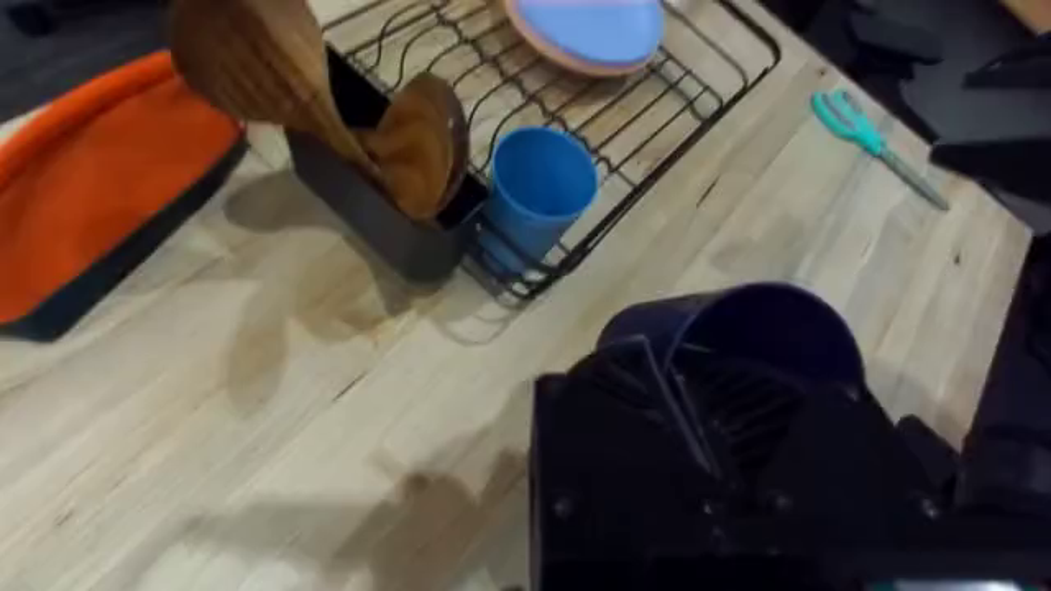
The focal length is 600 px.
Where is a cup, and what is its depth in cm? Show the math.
Location: (546, 174)
Edge pixels: (530, 266), (552, 130)
Apparent size = sqrt((552 - 530)^2 + (266 - 130)^2) = 138 px
Real size: about 9.7 cm
Depth = focal length * real size / apparent size = 600 * 9.7 / 138 = 42.2 cm
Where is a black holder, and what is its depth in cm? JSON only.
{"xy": [424, 248], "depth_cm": 38.4}
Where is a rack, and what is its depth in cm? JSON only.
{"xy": [641, 115], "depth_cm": 63.3}
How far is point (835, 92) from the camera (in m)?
0.76
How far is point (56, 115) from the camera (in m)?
0.34
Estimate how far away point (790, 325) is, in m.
0.20
